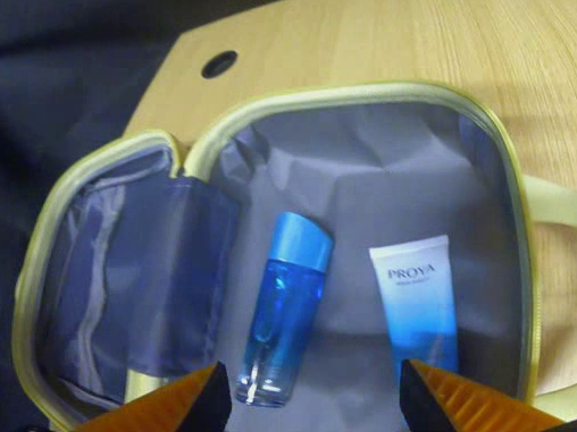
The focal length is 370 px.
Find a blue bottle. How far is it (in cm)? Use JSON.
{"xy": [293, 279], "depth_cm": 23.7}
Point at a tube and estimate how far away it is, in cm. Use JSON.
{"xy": [415, 270], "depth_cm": 21.8}
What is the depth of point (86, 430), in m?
0.081
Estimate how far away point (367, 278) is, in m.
0.238
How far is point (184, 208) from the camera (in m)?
0.256
